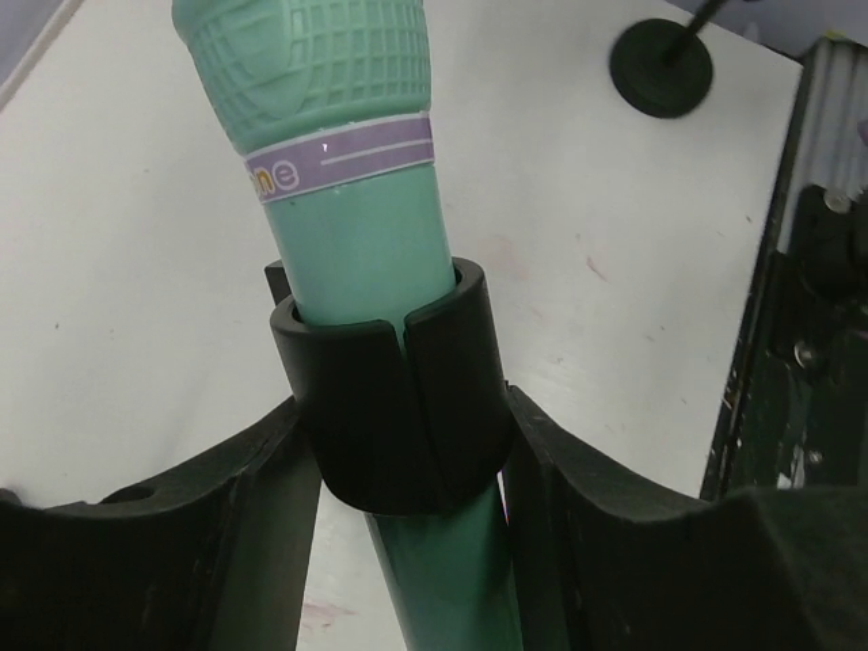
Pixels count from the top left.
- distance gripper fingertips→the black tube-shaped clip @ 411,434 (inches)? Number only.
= 1.6
